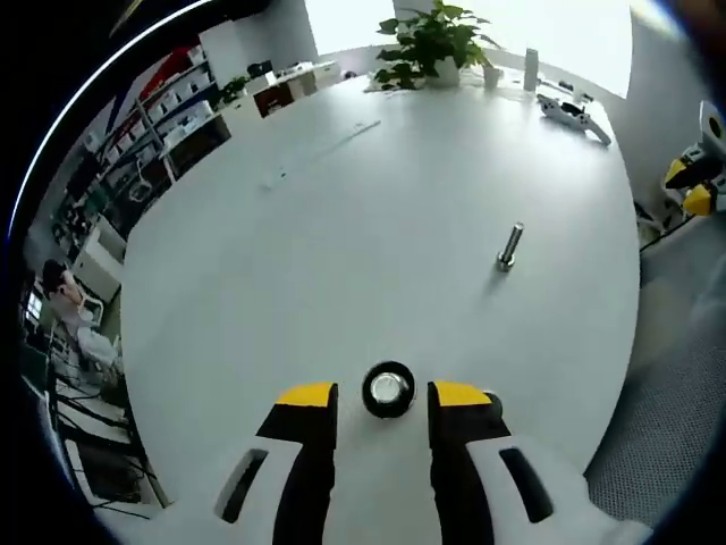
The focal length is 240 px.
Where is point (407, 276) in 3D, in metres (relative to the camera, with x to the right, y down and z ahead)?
(0.029, 0.000, 0.242)

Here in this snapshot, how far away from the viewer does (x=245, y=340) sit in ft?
0.748

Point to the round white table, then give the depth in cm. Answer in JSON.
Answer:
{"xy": [340, 226], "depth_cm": 29.5}

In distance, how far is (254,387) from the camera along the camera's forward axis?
0.198m

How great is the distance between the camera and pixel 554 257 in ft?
0.741

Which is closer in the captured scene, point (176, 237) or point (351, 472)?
point (351, 472)

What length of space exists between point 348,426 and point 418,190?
29.3 centimetres

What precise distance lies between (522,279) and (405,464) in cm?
20.8

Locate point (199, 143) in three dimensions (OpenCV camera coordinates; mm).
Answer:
(-3175, -2341, 2829)

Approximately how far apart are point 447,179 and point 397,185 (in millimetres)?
74

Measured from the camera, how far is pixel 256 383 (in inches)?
7.89

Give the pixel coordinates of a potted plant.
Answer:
(437, 40)

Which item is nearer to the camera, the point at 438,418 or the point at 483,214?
the point at 438,418

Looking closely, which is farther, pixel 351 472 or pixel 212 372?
pixel 212 372

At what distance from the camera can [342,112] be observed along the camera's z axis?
55.5cm

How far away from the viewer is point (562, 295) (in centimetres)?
20.1

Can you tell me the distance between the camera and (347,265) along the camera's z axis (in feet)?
0.855

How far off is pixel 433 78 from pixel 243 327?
92.9cm

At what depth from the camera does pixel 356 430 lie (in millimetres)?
169
